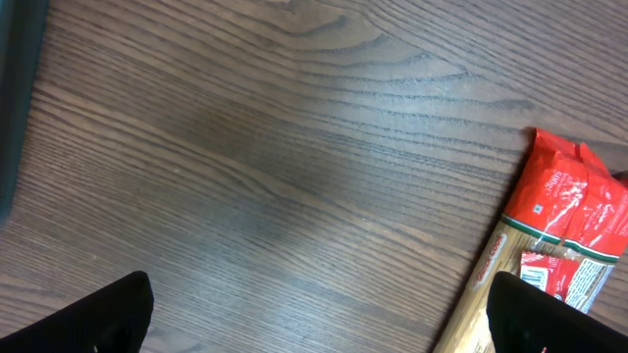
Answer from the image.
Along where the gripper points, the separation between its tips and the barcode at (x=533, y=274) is 3.6 inches.
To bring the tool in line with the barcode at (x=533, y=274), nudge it right.
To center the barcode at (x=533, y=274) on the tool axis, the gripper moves 5.8 inches right and 3.2 inches down.
